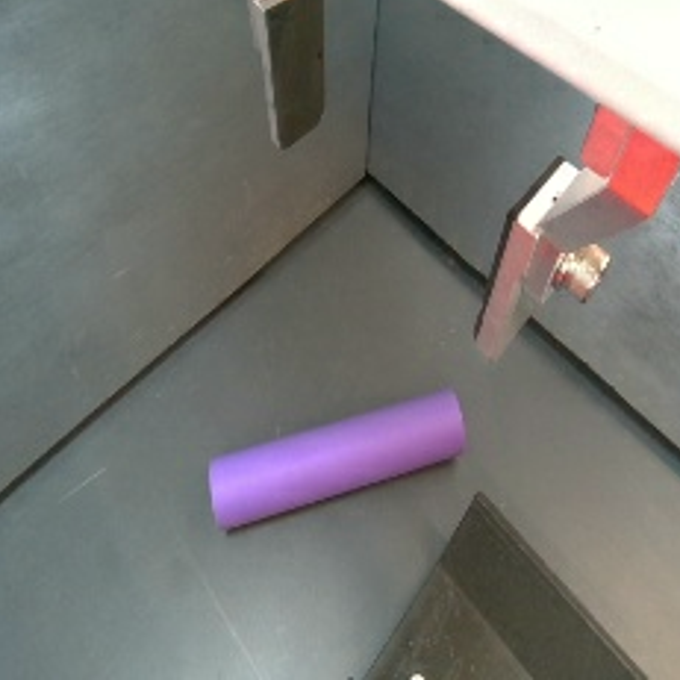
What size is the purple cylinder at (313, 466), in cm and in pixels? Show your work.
True size ~ 14.9 cm
Endpoints: (214, 497), (464, 420)
Size in pixels = sqrt((464 - 214)**2 + (497 - 420)**2) = 262 px
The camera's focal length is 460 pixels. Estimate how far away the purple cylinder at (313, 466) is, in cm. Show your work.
Distance = focal length * true size / size in pixels = 460 * 14.9 / 262 = 26.2 cm
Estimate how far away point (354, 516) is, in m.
0.282
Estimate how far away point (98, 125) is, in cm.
30.0
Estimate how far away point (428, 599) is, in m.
0.255
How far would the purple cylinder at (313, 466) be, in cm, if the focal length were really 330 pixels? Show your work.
Distance = focal length * true size / size in pixels = 330 * 14.9 / 262 = 18.8 cm
